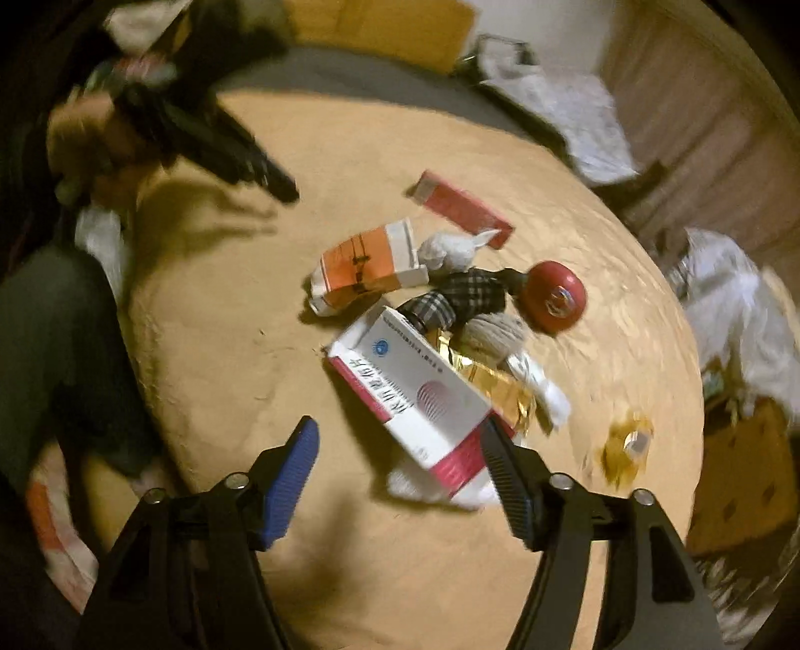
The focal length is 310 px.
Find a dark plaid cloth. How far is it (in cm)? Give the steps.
Location: (468, 294)
Edge pixels: (444, 279), (460, 325)
Span in pixels = sqrt((460 - 444)^2 + (325 - 279)^2) = 49 px
True span: about 3.9 cm
Distance = focal length * true span / span in pixels = 310 * 3.9 / 49 = 24.7 cm
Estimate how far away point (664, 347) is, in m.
0.525
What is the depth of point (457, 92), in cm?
101.0
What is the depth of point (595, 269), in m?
0.521
